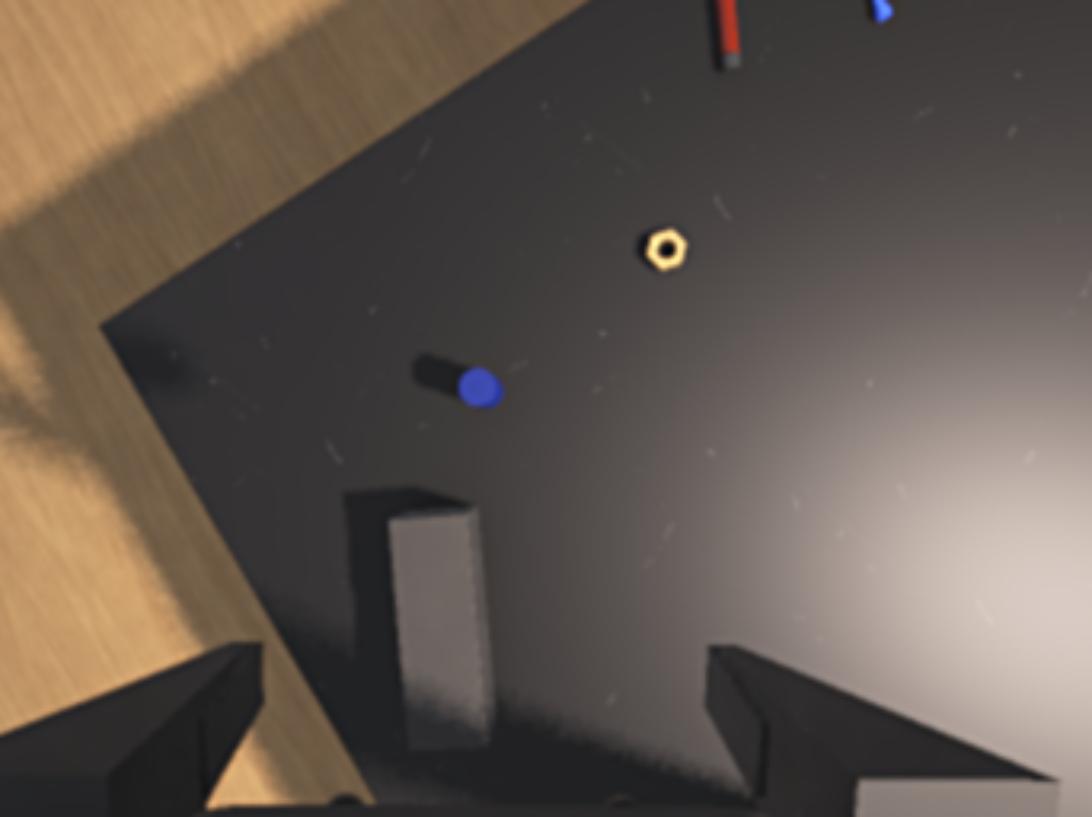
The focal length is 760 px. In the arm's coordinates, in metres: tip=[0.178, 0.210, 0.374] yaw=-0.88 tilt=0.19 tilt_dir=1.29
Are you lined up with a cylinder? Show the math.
Cylinder: at (480, 387)
Where the gripper would land: (539, 515)
Error right in the picture ≈ -0.031 m
Error up in the picture ≈ 0.075 m
Picture right, in the arm's axes = (cos(yaw), sin(yaw)) = (cos(-0.88), sin(-0.88)) = (0.637, -0.771)
Picture up, in the arm's axes = (-sin(yaw), cos(yaw)) = (0.771, 0.637)
Move = error right × picture right + error up × picture up = -0.031 × (0.637, -0.771) + 0.075 × (0.771, 0.637) = (0.038, 0.072) m
Target = tip + move = (0.178, 0.210) + (0.038, 0.072) = (0.216, 0.282) m
Distance to move = √(0.038² + 0.072²) = 0.081 m
Lined up (within 0.02 m)? 0.081 ≥ 0.02, so no
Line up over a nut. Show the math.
Nut: at (665, 263)
Where the gripper would land: (539, 515)
Error right in the picture ≈ 0.073 m
Error up in the picture ≈ 0.151 m
Picture right, in the arm's axes = (cos(yaw), sin(yaw)) = (cos(-0.88), sin(-0.88)) = (0.637, -0.771)
Picture up, in the arm's axes = (-sin(yaw), cos(yaw)) = (0.771, 0.637)
Move = error right × picture right + error up × picture up = 0.073 × (0.637, -0.771) + 0.151 × (0.771, 0.637) = (0.163, 0.040) m
Target = tip + move = (0.178, 0.210) + (0.163, 0.040) = (0.341, 0.250) m
Distance to move = √(0.163² + 0.040²) = 0.168 m
Lined up to begin with (within 0.02 m)? 0.168 ≥ 0.02, so no
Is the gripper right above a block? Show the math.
Block: at (442, 627)
Where the gripper would land: (539, 515)
Error right in the picture ≈ -0.051 m
Error up in the picture ≈ -0.057 m
Picture right, in the arm's axes = (cos(yaw), sin(yaw)) = (cos(-0.88), sin(-0.88)) = (0.637, -0.771)
Picture up, in the arm's axes = (-sin(yaw), cos(yaw)) = (0.771, 0.637)
Move = error right × picture right + error up × picture up = -0.051 × (0.637, -0.771) + (-0.057) × (0.771, 0.637) = (-0.076, 0.003) m
Target = tip + move = (0.178, 0.210) + (-0.076, 0.003) = (0.102, 0.213) m
Distance to move = √((-0.076)² + 0.003²) = 0.076 m
Lined up (within 0.02 m)? 0.076 ≥ 0.02, so no
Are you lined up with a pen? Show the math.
Pen: at (726, 4)
Where the gripper would land: (539, 515)
Error right in the picture ≈ 0.107 m
Error up in the picture ≈ 0.302 m
Picture right, in the arm's axes = (cos(yaw), sin(yaw)) = (cos(-0.88), sin(-0.88)) = (0.637, -0.771)
Picture up, in the arm's axes = (-sin(yaw), cos(yaw)) = (0.771, 0.637)
Move = error right × picture right + error up × picture up = 0.107 × (0.637, -0.771) + 0.302 × (0.771, 0.637) = (0.301, 0.110) m
Target = tip + move = (0.178, 0.210) + (0.301, 0.110) = (0.479, 0.320) m
Distance to move = √(0.301² + 0.110²) = 0.320 m
Lined up (within 0.02 m)? 0.320 ≥ 0.02, so no
